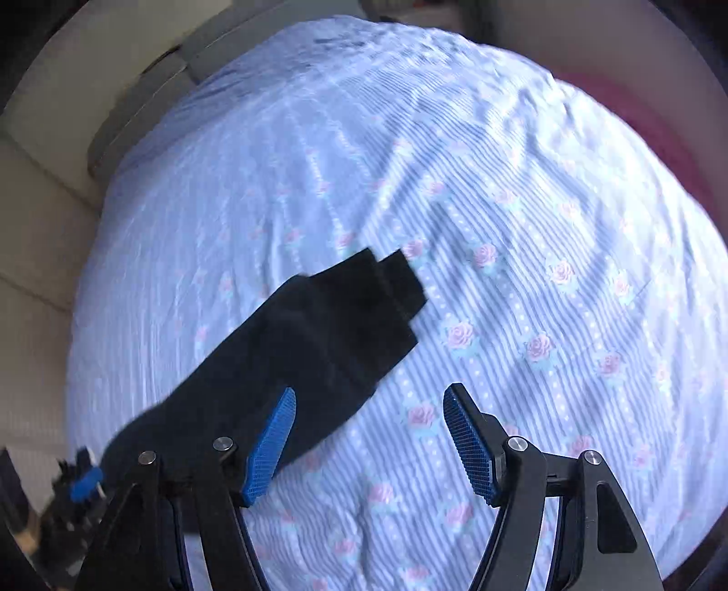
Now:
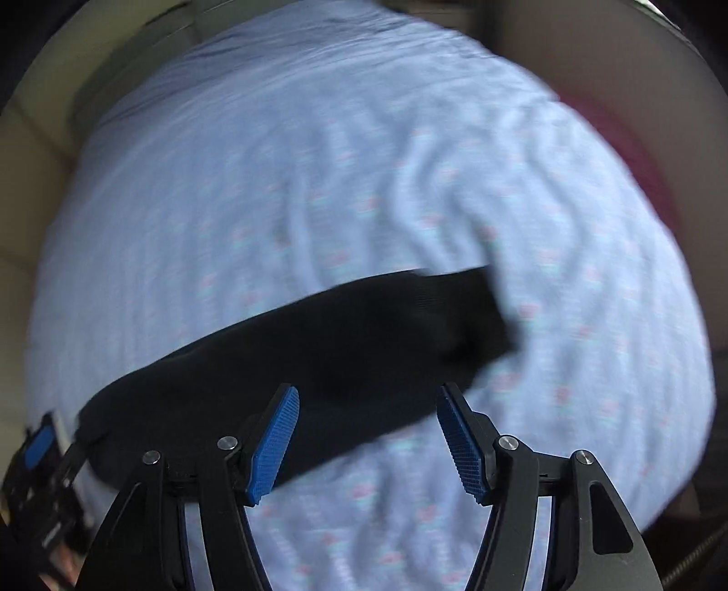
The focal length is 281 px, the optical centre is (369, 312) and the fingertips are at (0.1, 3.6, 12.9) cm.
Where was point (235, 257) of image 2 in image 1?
[226, 307]
